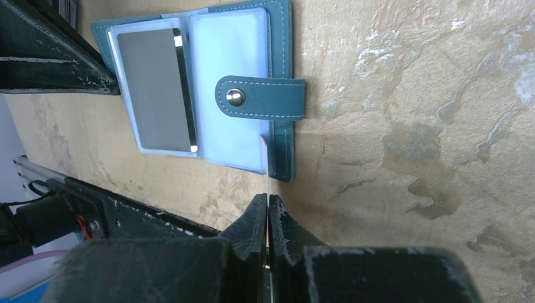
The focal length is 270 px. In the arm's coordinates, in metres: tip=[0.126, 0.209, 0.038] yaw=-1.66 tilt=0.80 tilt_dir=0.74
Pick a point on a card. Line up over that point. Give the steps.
Card: pixel (267, 171)
Spot straight below the gripper: (299, 185)
Offset right in the picture ≈ -0.015 m
Offset up in the picture ≈ 0.010 m
Picture right, in the arm's axes = (cos(yaw), sin(yaw)) = (cos(-1.66), sin(-1.66)) = (-0.089, -0.996)
Picture up, in the arm's axes = (-sin(yaw), cos(yaw)) = (0.996, -0.089)
Move = offset right × picture right + offset up × picture up = -0.015 × (-0.089, -0.996) + 0.010 × (0.996, -0.089) = (0.011, 0.014) m
Goal = tip + move = (0.126, 0.209) + (0.011, 0.014) = (0.137, 0.223) m
Length of the move = √(0.011² + 0.014²) = 0.018 m
Lined up before the move (within 0.02 m)? 0.018 < 0.02, so yes
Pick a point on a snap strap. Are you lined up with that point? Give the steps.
Snap strap: pixel (258, 97)
Spot straight below the gripper: (299, 185)
Offset right in the picture ≈ -0.014 m
Offset up in the picture ≈ 0.055 m
Picture right, in the arm's axes = (cos(yaw), sin(yaw)) = (cos(-1.66), sin(-1.66)) = (-0.089, -0.996)
Picture up, in the arm's axes = (-sin(yaw), cos(yaw)) = (0.996, -0.089)
Move = offset right × picture right + offset up × picture up = -0.014 × (-0.089, -0.996) + 0.055 × (0.996, -0.089) = (0.056, 0.009) m
Goal = tip + move = (0.126, 0.209) + (0.056, 0.009) = (0.182, 0.218) m
Length of the move = √(0.056² + 0.009²) = 0.057 m
Lined up (within 0.02 m)? 0.057 ≥ 0.02, so no
